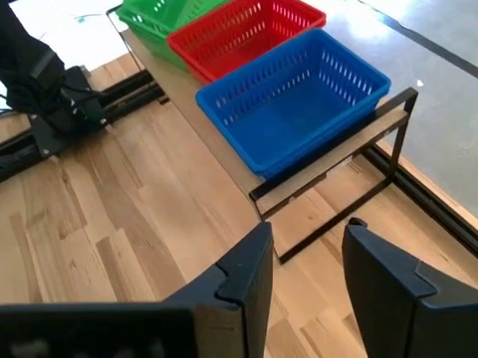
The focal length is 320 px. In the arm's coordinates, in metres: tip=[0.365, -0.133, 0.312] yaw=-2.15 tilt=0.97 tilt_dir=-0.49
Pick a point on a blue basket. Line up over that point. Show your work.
Blue basket: pixel (298, 94)
Spot straight below the gripper: (326, 353)
Offset right in the picture ≈ -0.012 m
Offset up in the picture ≈ 0.256 m
Picture right, in the arm's axes = (cos(yaw), sin(yaw)) = (cos(-2.15), sin(-2.15)) = (-0.547, -0.837)
Picture up, in the arm's axes = (-sin(yaw), cos(yaw)) = (0.837, -0.547)
Move = offset right · picture right + offset up · picture up = -0.012 · (-0.547, -0.837) + 0.256 · (0.837, -0.547) = (0.221, -0.130) m
New position = tip + move = (0.365, -0.133) + (0.221, -0.130) = (0.586, -0.263) m
Length of the move = √(0.221² + (-0.130)²) = 0.256 m
Lined up to begin with (within 0.02 m)? 0.256 ≥ 0.02, so no
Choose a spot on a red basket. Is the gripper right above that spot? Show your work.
Red basket: pixel (247, 26)
Spot straight below the gripper: (326, 353)
Offset right in the picture ≈ -0.084 m
Offset up in the picture ≈ 0.413 m
Picture right, in the arm's axes = (cos(yaw), sin(yaw)) = (cos(-2.15), sin(-2.15)) = (-0.547, -0.837)
Picture up, in the arm's axes = (-sin(yaw), cos(yaw)) = (0.837, -0.547)
Move = offset right · picture right + offset up · picture up = -0.084 · (-0.547, -0.837) + 0.413 · (0.837, -0.547) = (0.392, -0.156) m
New position = tip + move = (0.365, -0.133) + (0.392, -0.156) = (0.757, -0.289) m
Length of the move = √(0.392² + (-0.156)²) = 0.422 m
Lined up (within 0.02 m)? 0.422 ≥ 0.02, so no
